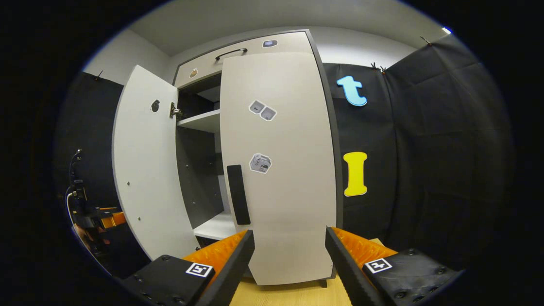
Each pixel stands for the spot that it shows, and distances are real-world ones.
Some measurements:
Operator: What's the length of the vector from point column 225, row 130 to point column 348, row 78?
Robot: approx. 1054 mm
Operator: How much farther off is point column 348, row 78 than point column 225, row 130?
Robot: approx. 574 mm
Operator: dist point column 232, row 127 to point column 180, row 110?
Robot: approx. 284 mm
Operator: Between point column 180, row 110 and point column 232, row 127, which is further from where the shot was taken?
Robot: point column 180, row 110
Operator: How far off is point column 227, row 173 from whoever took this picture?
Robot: approx. 355 mm
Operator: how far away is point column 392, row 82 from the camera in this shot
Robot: approx. 833 mm
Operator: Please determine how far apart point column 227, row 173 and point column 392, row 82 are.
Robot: approx. 1339 mm
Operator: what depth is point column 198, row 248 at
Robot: approx. 422 mm
